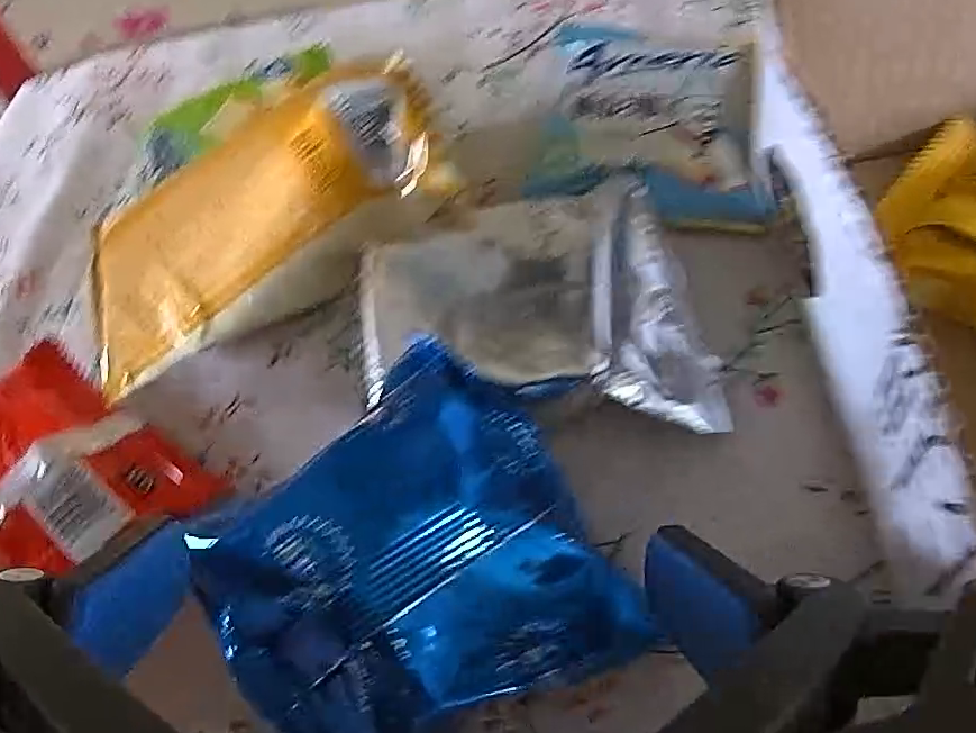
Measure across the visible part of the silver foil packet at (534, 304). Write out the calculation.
Physical size ≈ 8.2 cm
Endpoints: (361, 304), (687, 304)
Size in the image = 687 - 361 = 326 px
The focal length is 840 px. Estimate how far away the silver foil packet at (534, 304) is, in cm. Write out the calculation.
Distance = focal length · physical size / size in the image = 840 · 8.2 / 326 = 21.1 cm
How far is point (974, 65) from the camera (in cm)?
17.8
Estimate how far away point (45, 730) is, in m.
0.064
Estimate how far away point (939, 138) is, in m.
0.189
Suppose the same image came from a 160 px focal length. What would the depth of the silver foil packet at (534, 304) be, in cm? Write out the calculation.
Distance = focal length · physical size / size in the image = 160 · 8.2 / 326 = 4.0 cm
